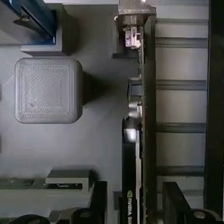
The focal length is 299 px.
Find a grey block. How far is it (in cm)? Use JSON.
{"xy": [48, 89], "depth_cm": 12.7}
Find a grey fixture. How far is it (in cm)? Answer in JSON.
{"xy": [60, 155], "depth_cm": 26.3}
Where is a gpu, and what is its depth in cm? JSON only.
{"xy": [138, 119], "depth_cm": 19.4}
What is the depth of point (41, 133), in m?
0.263
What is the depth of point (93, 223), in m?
0.089
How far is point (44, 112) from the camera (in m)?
0.127
